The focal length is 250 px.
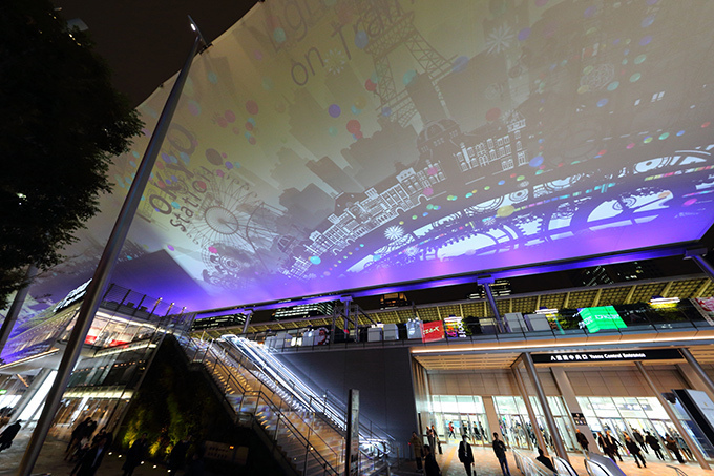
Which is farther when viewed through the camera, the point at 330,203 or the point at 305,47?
the point at 330,203

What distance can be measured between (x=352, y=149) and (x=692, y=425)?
1621 centimetres

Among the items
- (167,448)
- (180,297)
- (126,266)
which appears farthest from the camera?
(180,297)

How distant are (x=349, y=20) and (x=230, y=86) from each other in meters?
3.31

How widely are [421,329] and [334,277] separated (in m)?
5.05

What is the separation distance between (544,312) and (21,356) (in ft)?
82.3

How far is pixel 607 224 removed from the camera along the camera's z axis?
973cm

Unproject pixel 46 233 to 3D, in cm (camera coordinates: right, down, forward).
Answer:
(-394, -5, 316)

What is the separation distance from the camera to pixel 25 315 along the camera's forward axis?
51.8 feet

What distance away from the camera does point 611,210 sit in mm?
9008

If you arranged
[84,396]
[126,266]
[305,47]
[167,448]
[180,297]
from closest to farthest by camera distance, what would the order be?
[305,47]
[167,448]
[84,396]
[126,266]
[180,297]

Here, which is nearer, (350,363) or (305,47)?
(305,47)

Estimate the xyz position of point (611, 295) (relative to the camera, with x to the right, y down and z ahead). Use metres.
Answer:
(15.59, 3.54, 15.23)

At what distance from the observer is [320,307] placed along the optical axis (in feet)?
67.4

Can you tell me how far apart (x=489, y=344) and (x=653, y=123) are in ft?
28.3

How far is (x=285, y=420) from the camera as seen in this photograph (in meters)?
6.13

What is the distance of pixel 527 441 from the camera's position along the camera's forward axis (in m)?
12.0

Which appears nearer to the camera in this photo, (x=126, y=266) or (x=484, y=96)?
(x=484, y=96)

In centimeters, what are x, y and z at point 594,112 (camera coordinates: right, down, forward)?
(588, -309, 615)

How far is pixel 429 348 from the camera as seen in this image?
35.3 feet

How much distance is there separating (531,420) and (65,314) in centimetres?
2415

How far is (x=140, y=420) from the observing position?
25.8 ft

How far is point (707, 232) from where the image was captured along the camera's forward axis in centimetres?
1018
